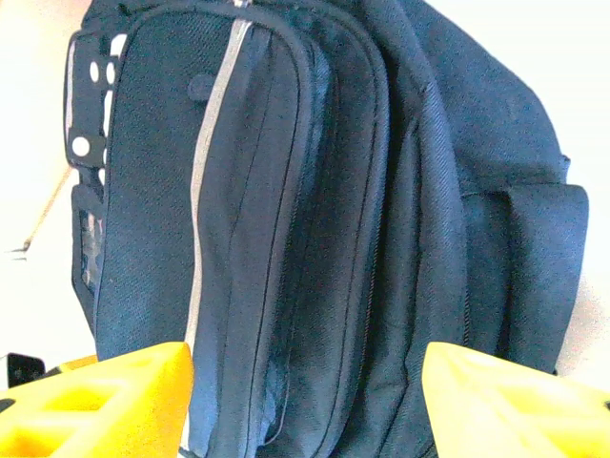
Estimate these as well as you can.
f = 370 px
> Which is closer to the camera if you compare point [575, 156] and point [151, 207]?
point [575, 156]
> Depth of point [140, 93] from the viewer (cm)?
about 21 cm
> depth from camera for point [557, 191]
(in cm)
about 18 cm
